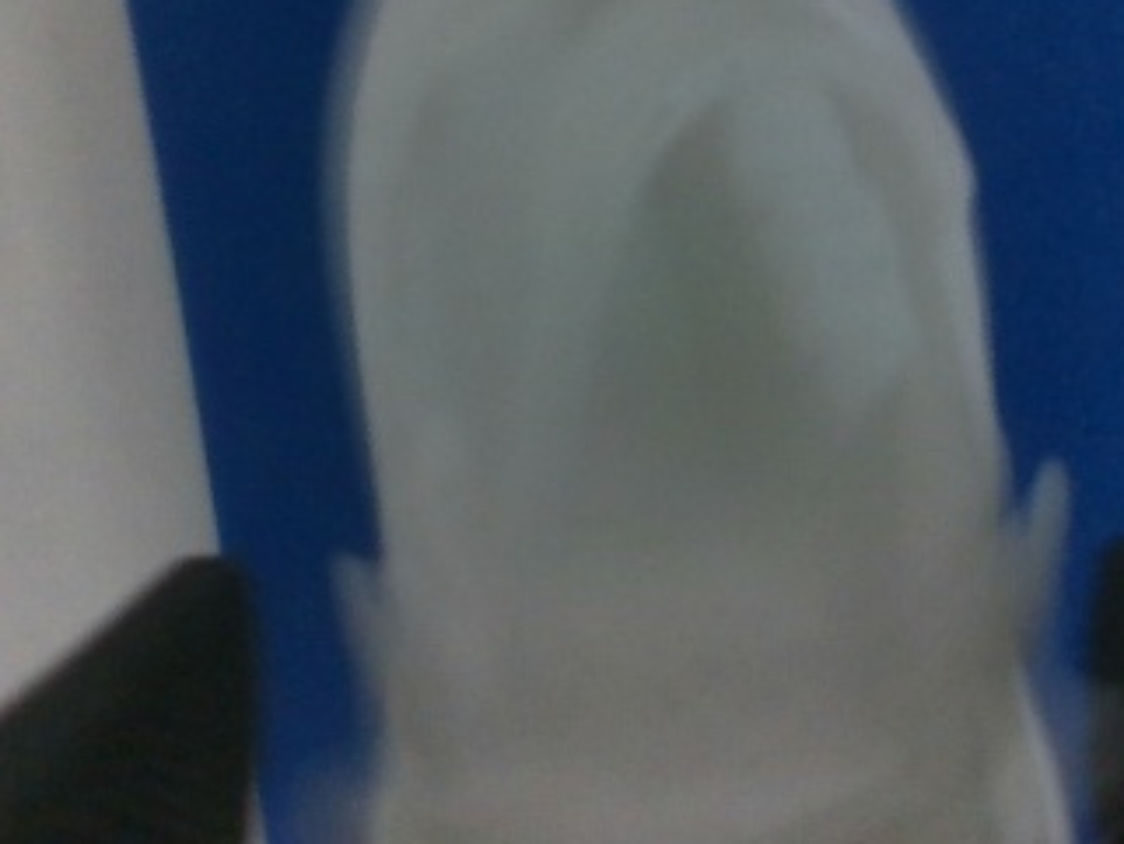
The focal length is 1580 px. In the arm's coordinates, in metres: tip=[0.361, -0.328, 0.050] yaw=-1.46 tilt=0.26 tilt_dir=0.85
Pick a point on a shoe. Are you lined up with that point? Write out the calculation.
Shoe: pixel (684, 309)
Going straight down, the gripper lands at: (714, 553)
Gap right in the image ≈ -0.002 m
Gap up in the image ≈ 0.021 m
Image right, in the arm's axes = (cos(yaw), sin(yaw)) = (cos(-1.46), sin(-1.46)) = (0.111, -0.994)
Image up, in the arm's axes = (-sin(yaw), cos(yaw)) = (0.994, 0.111)
Move = gap right * image right + gap up * image up = -0.002 * (0.111, -0.994) + 0.021 * (0.994, 0.111) = (0.021, 0.004) m
New position = tip + move = (0.361, -0.328) + (0.021, 0.004) = (0.382, -0.324) m
Length of the move = sqrt(0.021^2 + 0.004^2) = 0.021 m
Lined up (within 0.02 m)? 0.021 >= 0.02, so no
